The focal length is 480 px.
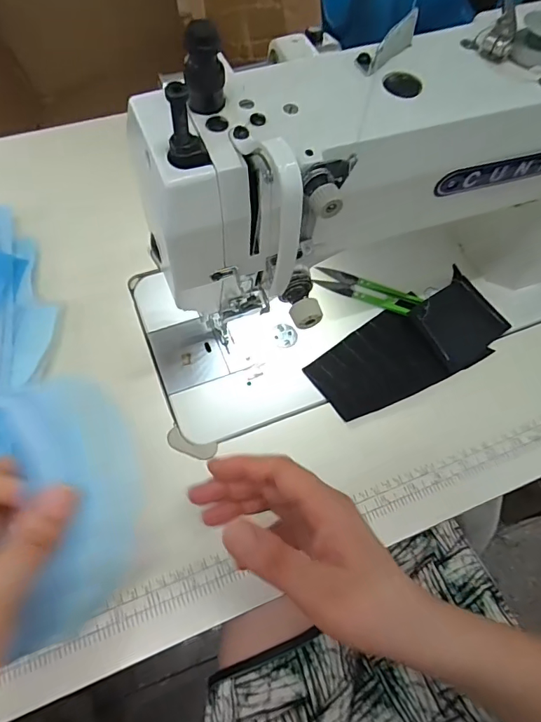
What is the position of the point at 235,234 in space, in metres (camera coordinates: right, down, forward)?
(-0.019, -0.067, 0.255)

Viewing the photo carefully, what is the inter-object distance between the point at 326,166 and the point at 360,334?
0.219 metres

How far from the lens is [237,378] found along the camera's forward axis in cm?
41.0

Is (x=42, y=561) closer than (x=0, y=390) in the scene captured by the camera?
Yes

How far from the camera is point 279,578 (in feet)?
0.815

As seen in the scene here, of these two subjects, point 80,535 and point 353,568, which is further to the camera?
point 80,535

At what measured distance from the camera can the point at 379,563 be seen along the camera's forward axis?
0.261m

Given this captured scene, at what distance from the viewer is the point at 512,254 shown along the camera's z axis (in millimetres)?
427

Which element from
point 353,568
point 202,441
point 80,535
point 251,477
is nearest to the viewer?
point 353,568

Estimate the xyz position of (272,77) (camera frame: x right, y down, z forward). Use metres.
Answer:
(0.001, -0.149, 0.252)

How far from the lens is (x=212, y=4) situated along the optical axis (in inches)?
24.07

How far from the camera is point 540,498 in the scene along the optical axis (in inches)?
32.77

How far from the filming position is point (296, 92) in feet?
0.807

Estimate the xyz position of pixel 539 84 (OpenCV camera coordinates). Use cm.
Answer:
(14.7, -15.1, 26.2)

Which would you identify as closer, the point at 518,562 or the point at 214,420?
the point at 214,420

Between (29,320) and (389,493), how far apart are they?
13.03 inches

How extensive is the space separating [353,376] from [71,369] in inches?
9.35

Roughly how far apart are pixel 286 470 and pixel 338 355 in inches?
6.40

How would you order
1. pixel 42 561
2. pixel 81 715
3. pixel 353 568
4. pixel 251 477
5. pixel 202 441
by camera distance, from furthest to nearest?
pixel 81 715 > pixel 202 441 > pixel 251 477 > pixel 353 568 > pixel 42 561

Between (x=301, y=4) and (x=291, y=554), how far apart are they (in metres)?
0.619

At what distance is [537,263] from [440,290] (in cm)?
8.5

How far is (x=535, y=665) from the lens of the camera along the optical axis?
0.919ft

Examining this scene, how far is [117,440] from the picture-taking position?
1.238 ft
